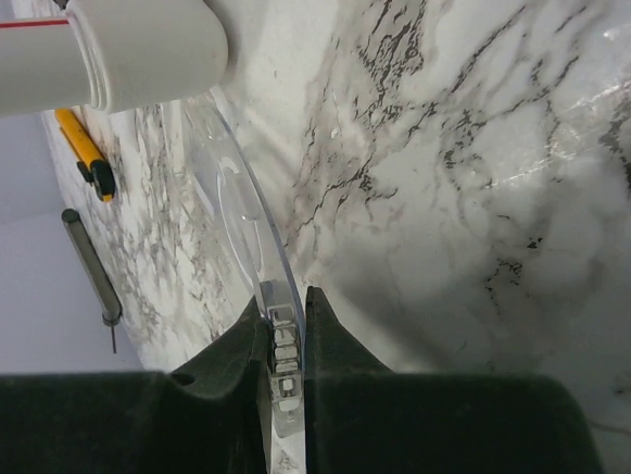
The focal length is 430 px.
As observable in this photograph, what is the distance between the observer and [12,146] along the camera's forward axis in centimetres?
70.4

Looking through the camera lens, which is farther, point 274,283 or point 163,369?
point 163,369

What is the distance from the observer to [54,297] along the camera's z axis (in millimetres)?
801

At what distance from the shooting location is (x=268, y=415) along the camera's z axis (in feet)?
0.331

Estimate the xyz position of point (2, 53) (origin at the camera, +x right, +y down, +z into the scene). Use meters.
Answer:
(-0.081, -0.047, 0.108)

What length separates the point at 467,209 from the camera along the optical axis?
0.322 feet

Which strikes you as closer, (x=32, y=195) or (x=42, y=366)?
(x=42, y=366)

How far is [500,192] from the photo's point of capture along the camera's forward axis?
0.297ft

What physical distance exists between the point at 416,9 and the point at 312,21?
0.036 metres

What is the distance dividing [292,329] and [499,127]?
0.247ft

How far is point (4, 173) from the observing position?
0.743 meters

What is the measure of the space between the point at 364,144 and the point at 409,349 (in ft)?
0.212

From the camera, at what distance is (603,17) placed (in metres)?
0.066

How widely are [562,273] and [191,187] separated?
0.641 feet

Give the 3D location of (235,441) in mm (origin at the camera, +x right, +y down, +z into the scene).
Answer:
(-11, 28, 58)

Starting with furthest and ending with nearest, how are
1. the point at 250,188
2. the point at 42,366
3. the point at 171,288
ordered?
the point at 42,366 → the point at 171,288 → the point at 250,188

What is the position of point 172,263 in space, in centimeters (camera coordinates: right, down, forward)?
(-11.2, 2.1, 33.2)

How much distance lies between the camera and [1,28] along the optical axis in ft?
0.361

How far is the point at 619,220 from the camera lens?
0.243 ft

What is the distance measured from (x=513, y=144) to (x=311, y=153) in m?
0.068

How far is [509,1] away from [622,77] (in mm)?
24

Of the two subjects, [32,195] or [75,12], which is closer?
[75,12]

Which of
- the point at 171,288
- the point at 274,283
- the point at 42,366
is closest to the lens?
the point at 274,283
